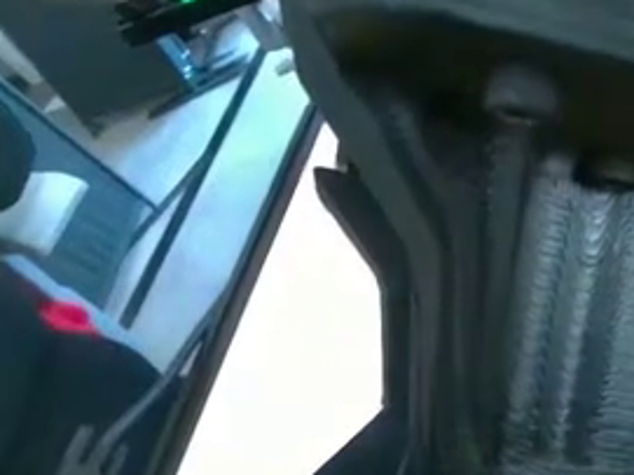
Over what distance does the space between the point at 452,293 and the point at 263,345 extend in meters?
0.309

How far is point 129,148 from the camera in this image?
9.252 ft

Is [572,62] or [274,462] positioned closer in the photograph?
[572,62]

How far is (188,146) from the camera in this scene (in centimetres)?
254.3

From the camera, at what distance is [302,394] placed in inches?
12.95

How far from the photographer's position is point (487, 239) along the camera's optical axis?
0.059 metres

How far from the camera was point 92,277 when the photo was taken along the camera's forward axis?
2238 millimetres

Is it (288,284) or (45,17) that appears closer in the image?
(288,284)

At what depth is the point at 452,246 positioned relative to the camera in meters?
0.060

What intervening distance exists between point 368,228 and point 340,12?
0.070 metres

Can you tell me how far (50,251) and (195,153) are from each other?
1648 mm

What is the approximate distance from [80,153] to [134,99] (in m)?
0.618

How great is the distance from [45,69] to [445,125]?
3.103 meters

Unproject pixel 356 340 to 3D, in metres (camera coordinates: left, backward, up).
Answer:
(-0.018, -0.328, -0.045)

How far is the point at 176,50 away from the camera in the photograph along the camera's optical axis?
9.264ft

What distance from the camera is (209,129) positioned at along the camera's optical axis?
2.518 m

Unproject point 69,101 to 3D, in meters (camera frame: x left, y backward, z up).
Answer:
(0.888, -3.064, 0.492)

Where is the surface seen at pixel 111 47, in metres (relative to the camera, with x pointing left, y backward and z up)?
(0.680, -2.826, 0.641)

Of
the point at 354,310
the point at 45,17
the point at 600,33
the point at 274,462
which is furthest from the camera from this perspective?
the point at 45,17

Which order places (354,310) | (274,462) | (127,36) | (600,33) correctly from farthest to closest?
(127,36)
(354,310)
(274,462)
(600,33)

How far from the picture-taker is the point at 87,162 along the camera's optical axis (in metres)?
2.420

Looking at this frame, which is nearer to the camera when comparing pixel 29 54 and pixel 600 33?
pixel 600 33

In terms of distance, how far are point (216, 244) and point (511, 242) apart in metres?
2.051
